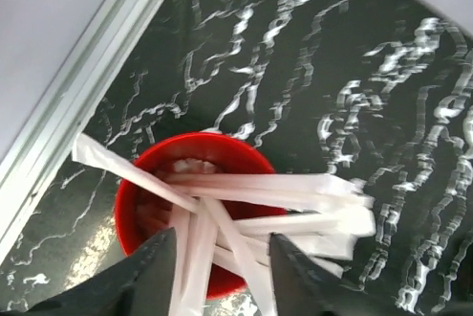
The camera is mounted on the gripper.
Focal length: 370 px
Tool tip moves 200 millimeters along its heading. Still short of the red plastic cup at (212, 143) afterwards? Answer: No.
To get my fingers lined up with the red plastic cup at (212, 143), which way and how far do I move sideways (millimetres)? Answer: 9 millimeters left.
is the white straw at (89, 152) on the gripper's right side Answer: No.
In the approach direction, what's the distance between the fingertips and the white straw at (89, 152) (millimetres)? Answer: 51 millimeters ahead.
